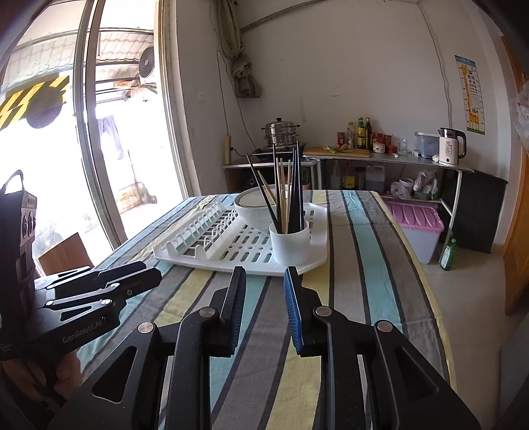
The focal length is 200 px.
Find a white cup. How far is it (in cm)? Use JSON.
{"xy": [291, 250], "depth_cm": 32.0}
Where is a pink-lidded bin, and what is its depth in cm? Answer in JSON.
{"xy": [421, 224], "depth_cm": 102.6}
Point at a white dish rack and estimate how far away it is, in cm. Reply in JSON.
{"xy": [217, 239], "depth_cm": 42.6}
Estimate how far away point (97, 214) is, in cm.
86.7
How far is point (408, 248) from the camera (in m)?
0.324
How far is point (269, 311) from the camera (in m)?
0.265
